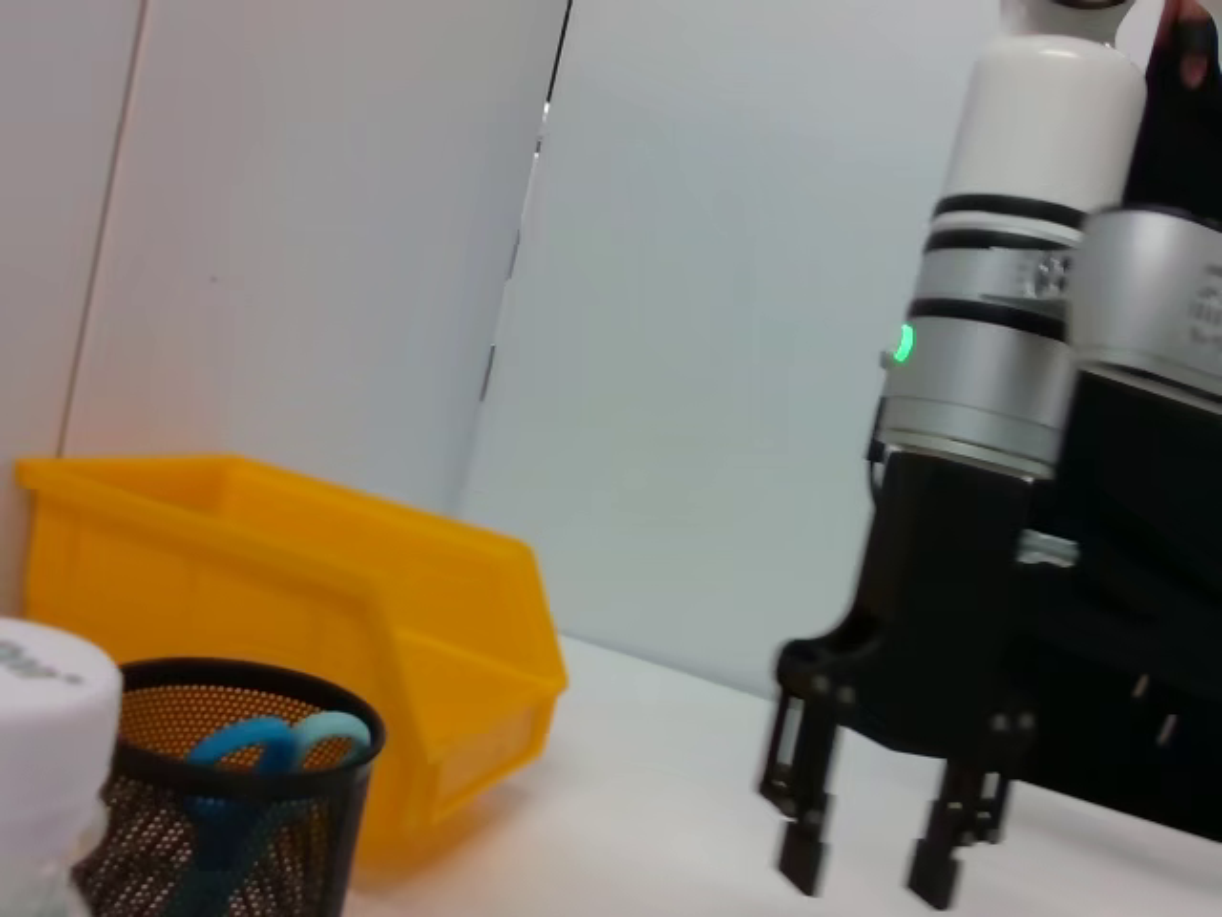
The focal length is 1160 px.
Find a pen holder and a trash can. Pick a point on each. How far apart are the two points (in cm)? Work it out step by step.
Pen holder: at (212, 801), depth ≈ 28.9 cm
Trash can: at (289, 595), depth ≈ 45.7 cm
Offset in the image plane ≈ 4.1 cm
Depth offset = 45.7 − 28.9 = 16.8 cm
Distance = √(offset in the image plane² + depth offset²) = √(4.1² + 16.8²) = 17.3 cm
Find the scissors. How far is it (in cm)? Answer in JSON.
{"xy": [268, 751], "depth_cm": 30.0}
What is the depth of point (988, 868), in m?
0.609
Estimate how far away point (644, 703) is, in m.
0.756
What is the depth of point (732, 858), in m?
0.548
